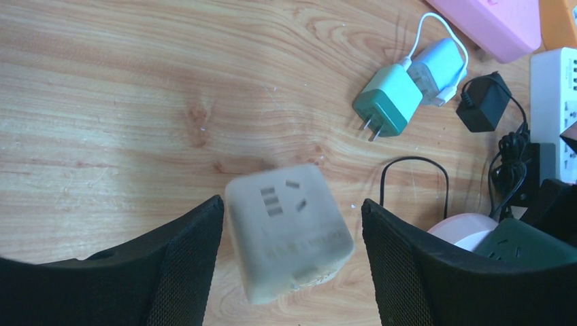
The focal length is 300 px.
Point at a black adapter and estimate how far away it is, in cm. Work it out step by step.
Pixel: (486, 96)
Edge pixels: (468, 129), (496, 72)
Apparent span = √((496 - 468)² + (129 - 72)²) = 64 px
Actual span ≈ 6.1 cm
Depth = focal length × actual span / apparent span = 300 × 6.1 / 64 = 28.6 cm
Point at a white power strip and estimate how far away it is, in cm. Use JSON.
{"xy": [554, 64], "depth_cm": 34.0}
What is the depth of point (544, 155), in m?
0.319
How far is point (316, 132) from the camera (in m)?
0.228
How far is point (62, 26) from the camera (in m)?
0.156
